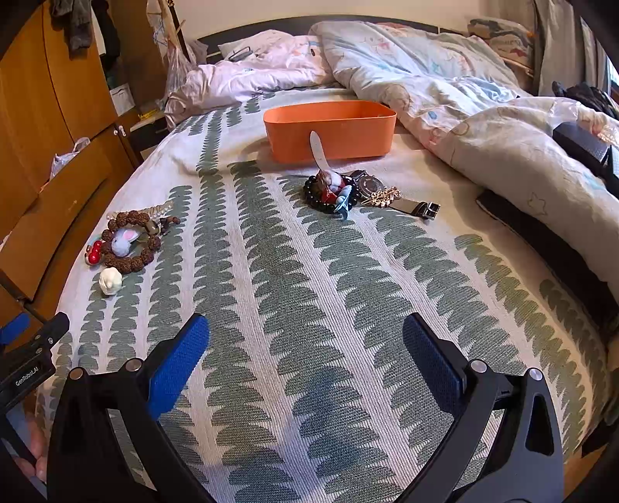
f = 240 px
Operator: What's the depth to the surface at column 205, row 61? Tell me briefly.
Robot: In camera coordinates, the surface at column 205, row 61 has a depth of 1.003 metres.
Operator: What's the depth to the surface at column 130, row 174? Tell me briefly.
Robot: In camera coordinates, the surface at column 130, row 174 has a depth of 1.263 metres.
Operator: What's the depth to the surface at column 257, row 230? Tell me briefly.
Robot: In camera coordinates, the surface at column 257, row 230 has a depth of 0.247 metres.
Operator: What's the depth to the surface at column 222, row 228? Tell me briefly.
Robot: In camera coordinates, the surface at column 222, row 228 has a depth of 0.269 metres.
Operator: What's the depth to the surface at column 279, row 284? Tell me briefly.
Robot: In camera coordinates, the surface at column 279, row 284 has a depth of 0.191 metres.
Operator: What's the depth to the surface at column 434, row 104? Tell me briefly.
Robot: In camera coordinates, the surface at column 434, row 104 has a depth of 0.342 metres.
